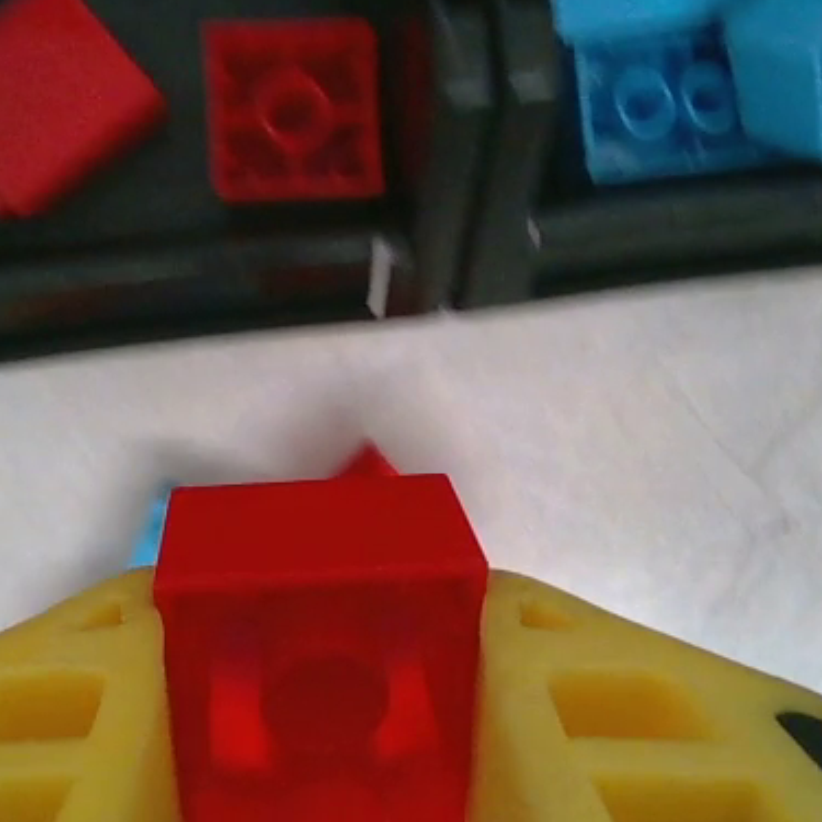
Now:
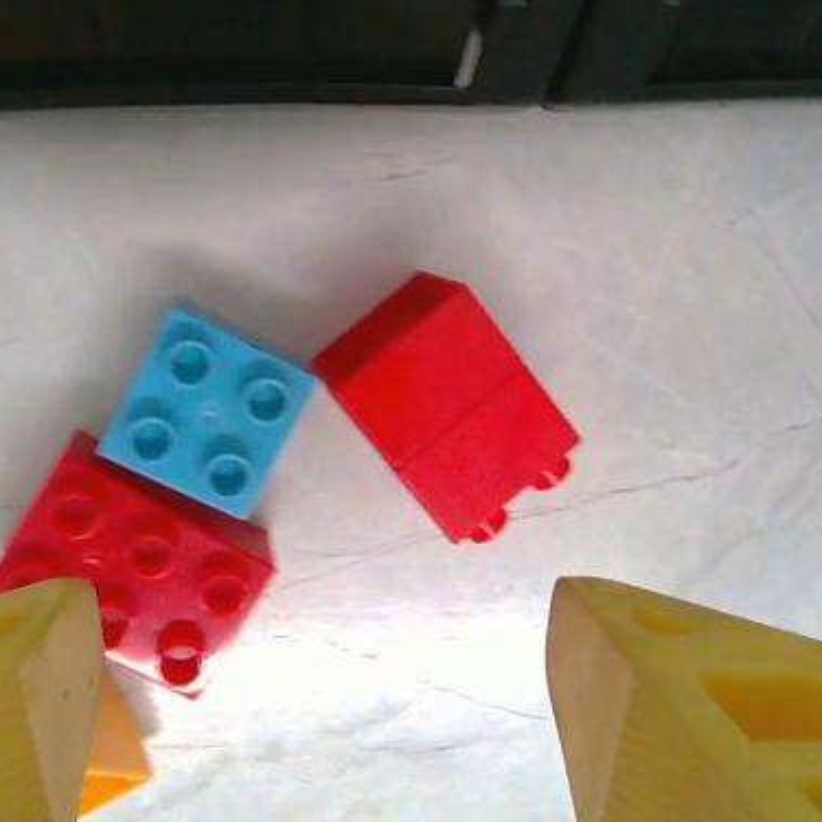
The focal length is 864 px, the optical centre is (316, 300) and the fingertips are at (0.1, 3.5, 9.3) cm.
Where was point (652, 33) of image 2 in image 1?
[523, 261]
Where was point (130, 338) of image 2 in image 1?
[129, 514]
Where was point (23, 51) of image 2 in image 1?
[20, 323]
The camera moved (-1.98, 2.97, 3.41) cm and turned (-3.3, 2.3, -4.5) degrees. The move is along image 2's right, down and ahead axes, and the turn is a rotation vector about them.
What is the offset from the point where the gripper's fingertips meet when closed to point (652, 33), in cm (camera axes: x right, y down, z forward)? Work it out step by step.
Same point in image 1: (523, 261)
Lens distortion: small
Corrected for the turn = (523, 261) rotated by (3.3, -2.3, 4.5) degrees = (492, 227)
Shift in y = 227 − 33 = 194 px
Pixels from centre = 227 − 300 = -73 px
Depth = (focal length × move down − pixels from centre × move ahead) ÷ shift = (864 × 2.97 − (-73) × 3.41) ÷ 194 = (2566.08 − (-248.93)) ÷ 194 = 2815.01 ÷ 194 = 14.5 cm
Right of the camera = (x − centre x) × depth ÷ focal length = (652 − 316) × 14.5 ÷ 864 = 5.6 cm
Down from the camera = (y − centre y) × depth ÷ focal length = (33 − 300) × 14.5 ÷ 864 = -4.5 cm
Offset = (right, down, depth) − fingertips = (5.6, -4.5, 14.5) − (0.1, 3.5, 9.3) = (5.5, -8.0, 5.2) cm
Between the fingers? no
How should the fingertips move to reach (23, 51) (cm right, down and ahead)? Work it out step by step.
Same point in image 1: (20, 323)
Lens distortion: small
Corrected for the turn = (20, 323) rotated by (3.3, -2.3, 4.5) degrees = (-19, 248)
Shift in y = 248 − 51 = 197 px
Pixels from centre = 248 − 300 = -52 px
Depth = (focal length × move down − pixels from centre × move ahead) ÷ shift = (864 × 2.97 − (-52) × 3.41) ÷ 197 = (2566.08 − (-177.32)) ÷ 197 = 2743.4 ÷ 197 = 13.9 cm
Right of the camera = (x − centre x) × depth ÷ focal length = (23 − 316) × 13.9 ÷ 864 = -4.7 cm
Down from the camera = (y − centre y) × depth ÷ focal length = (51 − 300) × 13.9 ÷ 864 = -4.0 cm
Offset = (right, down, depth) − fingertips = (-4.7, -4.0, 13.9) − (0.1, 3.5, 9.3) = (-4.8, -7.5, 4.6) cm
Between the fingers? no
